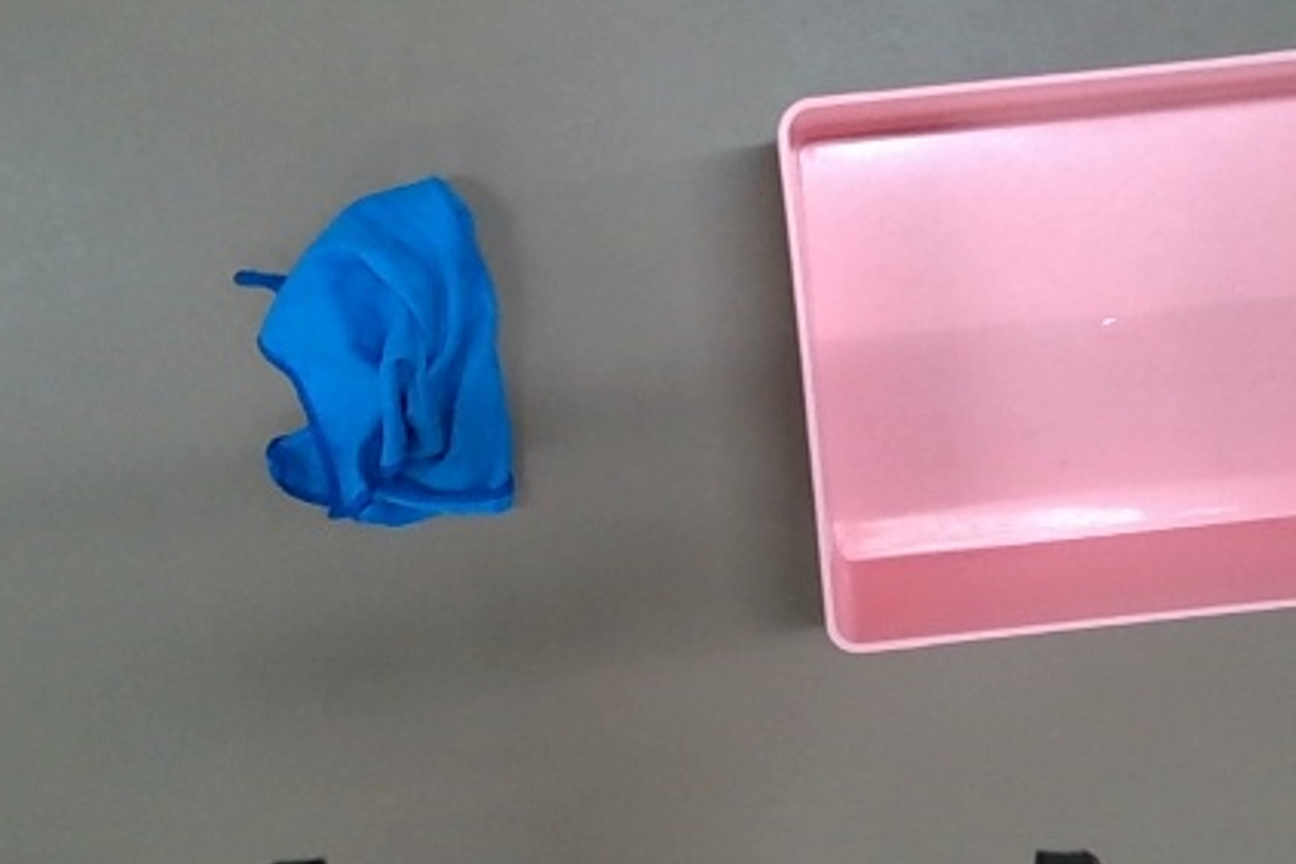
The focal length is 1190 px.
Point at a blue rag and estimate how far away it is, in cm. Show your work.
Pixel: (378, 326)
Opposite edges: (349, 205), (406, 522)
Apparent size = sqrt((406 - 349)^2 + (522 - 205)^2) = 322 px
Real size ≈ 15.8 cm
Depth = focal length * real size / apparent size = 1190 * 15.8 / 322 = 58.4 cm
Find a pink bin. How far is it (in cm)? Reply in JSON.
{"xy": [1168, 341], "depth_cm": 59.9}
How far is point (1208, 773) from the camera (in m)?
0.654
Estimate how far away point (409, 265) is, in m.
0.563
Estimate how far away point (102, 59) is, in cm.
57.2
